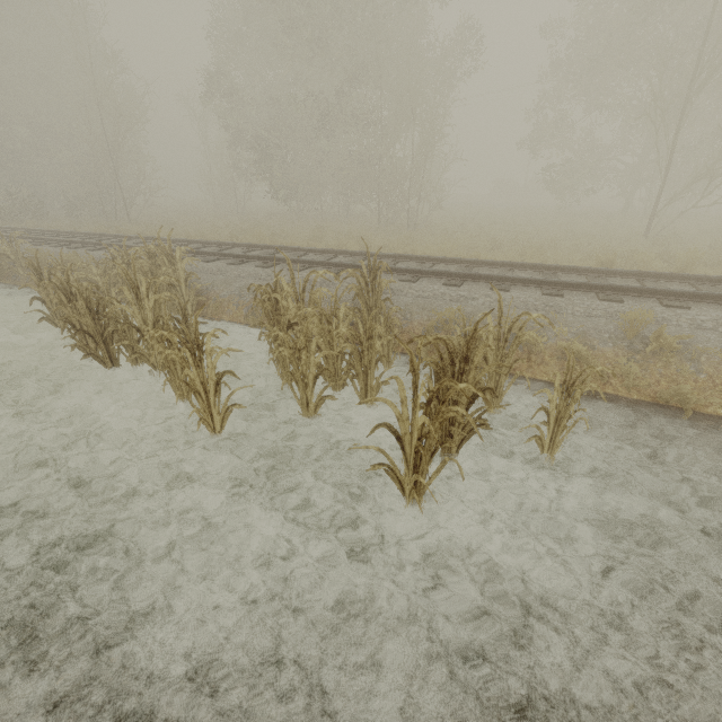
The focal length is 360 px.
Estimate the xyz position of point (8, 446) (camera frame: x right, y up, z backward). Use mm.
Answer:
(-4513, -1090, -4621)

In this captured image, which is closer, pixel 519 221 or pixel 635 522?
pixel 635 522

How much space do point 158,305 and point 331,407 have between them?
323 cm

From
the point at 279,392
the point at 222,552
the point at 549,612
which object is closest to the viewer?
the point at 549,612

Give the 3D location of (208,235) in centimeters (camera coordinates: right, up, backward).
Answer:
(-672, 553, -1588)

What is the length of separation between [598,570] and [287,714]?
104 inches

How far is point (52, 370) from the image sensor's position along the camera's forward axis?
21.3 feet

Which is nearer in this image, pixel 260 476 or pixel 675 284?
pixel 260 476

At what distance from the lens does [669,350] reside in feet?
17.9

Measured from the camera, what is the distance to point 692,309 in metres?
6.36

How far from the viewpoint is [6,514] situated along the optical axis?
144 inches

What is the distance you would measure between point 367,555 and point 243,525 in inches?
49.3

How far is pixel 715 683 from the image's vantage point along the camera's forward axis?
94.0 inches

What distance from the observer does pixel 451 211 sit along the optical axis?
28.3 meters

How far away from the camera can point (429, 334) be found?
21.5 ft

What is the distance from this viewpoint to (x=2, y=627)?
271cm

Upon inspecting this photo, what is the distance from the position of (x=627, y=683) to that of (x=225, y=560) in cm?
311

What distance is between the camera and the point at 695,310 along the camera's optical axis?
6.31m

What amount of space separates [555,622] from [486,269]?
8087 mm

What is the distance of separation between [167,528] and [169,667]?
4.11 ft

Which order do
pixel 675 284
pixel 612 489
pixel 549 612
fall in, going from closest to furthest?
pixel 549 612 < pixel 612 489 < pixel 675 284

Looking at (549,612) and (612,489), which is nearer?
(549,612)
